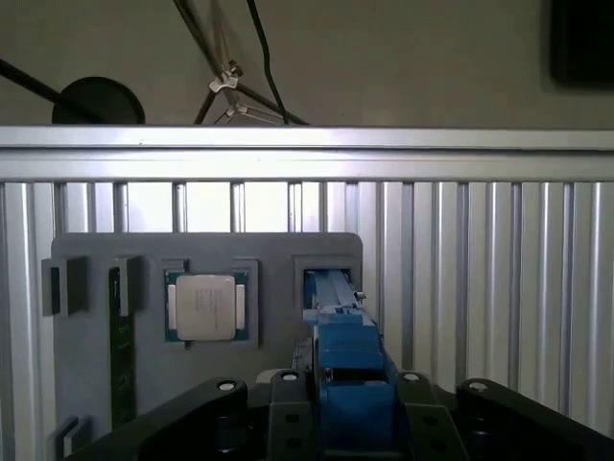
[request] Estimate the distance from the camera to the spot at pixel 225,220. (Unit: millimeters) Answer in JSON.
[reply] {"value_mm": 263}
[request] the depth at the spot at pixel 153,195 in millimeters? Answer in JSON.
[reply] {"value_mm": 260}
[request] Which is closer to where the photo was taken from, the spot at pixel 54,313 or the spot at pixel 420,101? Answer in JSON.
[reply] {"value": "spot at pixel 54,313"}
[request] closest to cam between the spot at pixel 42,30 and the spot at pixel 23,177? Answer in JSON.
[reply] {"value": "spot at pixel 23,177"}
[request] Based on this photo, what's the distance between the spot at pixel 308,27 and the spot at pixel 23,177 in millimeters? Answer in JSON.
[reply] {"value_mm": 1019}
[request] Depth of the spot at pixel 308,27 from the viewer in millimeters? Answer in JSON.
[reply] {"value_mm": 1082}
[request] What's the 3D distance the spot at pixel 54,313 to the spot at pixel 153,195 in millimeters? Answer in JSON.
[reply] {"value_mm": 95}
